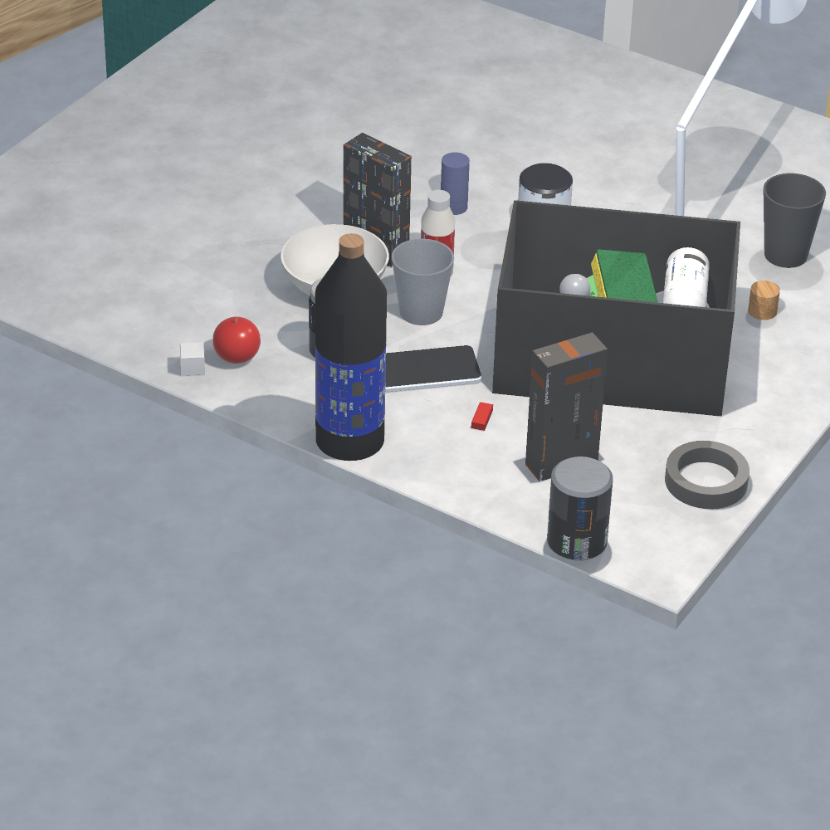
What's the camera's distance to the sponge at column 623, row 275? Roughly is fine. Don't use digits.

Eleven feet

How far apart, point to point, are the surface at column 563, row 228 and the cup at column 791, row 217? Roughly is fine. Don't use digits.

One foot

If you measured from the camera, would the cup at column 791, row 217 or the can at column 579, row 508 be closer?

The can

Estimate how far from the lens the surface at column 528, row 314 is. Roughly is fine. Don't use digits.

Eleven feet

